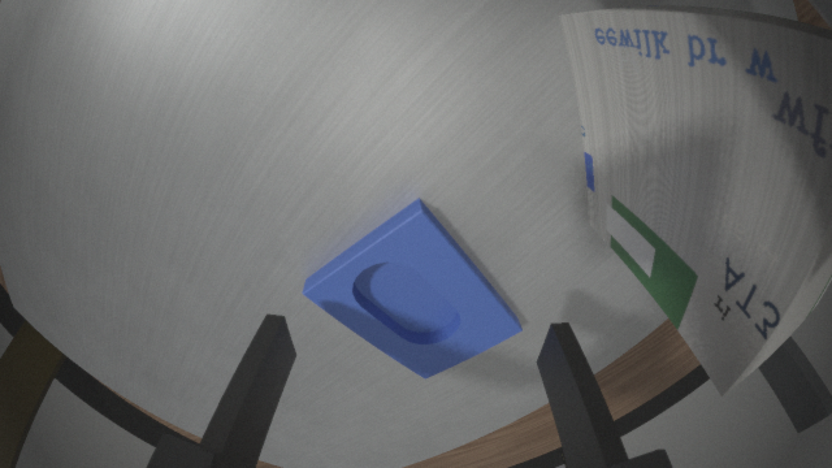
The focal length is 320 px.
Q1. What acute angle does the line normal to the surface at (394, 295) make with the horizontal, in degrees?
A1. About 90°.

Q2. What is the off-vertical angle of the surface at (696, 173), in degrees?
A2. About 0°.

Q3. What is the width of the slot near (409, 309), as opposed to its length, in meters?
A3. About 0.03 m.

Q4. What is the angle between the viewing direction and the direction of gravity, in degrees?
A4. About 33°.

